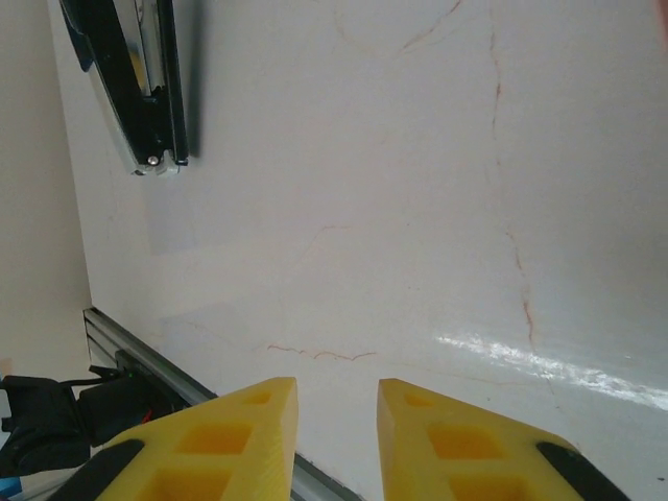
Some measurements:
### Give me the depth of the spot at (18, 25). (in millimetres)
617

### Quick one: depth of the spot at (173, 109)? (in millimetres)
279

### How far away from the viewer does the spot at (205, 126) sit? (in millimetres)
286

